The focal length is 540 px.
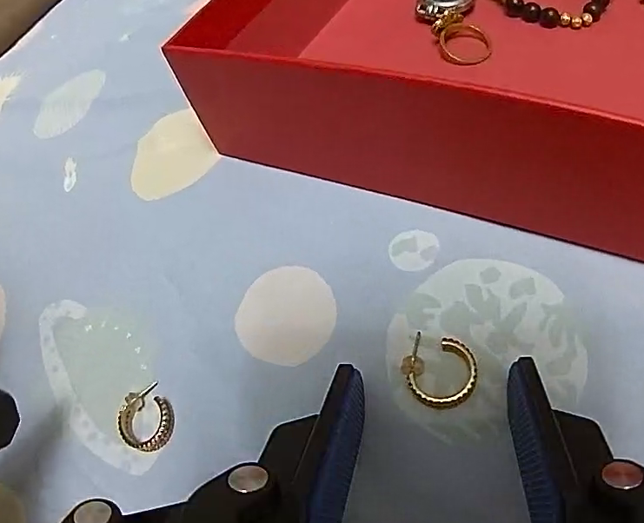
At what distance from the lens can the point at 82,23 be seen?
12.05 inches

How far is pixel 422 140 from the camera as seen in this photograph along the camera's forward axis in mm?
130

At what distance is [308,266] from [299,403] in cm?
4.1

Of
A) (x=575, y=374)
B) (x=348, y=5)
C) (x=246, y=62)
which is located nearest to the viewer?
(x=575, y=374)

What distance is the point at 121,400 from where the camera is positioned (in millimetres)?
150

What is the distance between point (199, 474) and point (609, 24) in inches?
8.57

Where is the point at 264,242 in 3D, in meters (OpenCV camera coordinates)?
(-0.018, -0.006, 0.165)

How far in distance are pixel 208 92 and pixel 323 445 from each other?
0.115m

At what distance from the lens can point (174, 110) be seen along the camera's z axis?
0.709ft

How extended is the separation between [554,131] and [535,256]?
0.140 feet

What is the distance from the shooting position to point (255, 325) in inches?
5.92

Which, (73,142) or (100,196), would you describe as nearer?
(100,196)

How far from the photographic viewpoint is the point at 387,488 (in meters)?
0.117

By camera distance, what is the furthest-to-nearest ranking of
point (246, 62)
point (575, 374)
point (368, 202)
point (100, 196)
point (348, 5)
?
point (348, 5) → point (100, 196) → point (368, 202) → point (246, 62) → point (575, 374)

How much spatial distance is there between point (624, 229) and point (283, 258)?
0.315 ft

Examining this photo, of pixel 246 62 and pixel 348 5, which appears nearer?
pixel 246 62

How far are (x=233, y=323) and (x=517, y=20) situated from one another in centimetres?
16.1

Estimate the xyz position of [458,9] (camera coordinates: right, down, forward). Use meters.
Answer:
(0.052, -0.103, 0.196)

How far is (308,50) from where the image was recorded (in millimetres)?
213

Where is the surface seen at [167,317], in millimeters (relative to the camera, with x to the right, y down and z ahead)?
(-48, 17, 161)

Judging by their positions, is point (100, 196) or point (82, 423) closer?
point (82, 423)

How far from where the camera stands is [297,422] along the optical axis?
0.102m

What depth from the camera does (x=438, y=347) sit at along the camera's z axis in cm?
13.2
